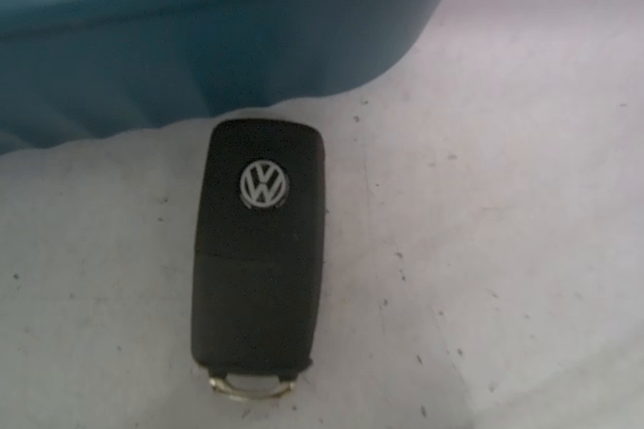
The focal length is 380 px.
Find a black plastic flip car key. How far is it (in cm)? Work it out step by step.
Pixel: (262, 199)
Edge pixels: (195, 256), (321, 262)
Size in pixels = √((321 − 195)² + (262 − 256)²) = 126 px
Real size ≈ 3.1 cm
Distance = focal length × real size / size in pixels = 380 × 3.1 / 126 = 9.3 cm
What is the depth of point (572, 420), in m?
0.104
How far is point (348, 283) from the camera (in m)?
0.108
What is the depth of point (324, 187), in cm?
10.2
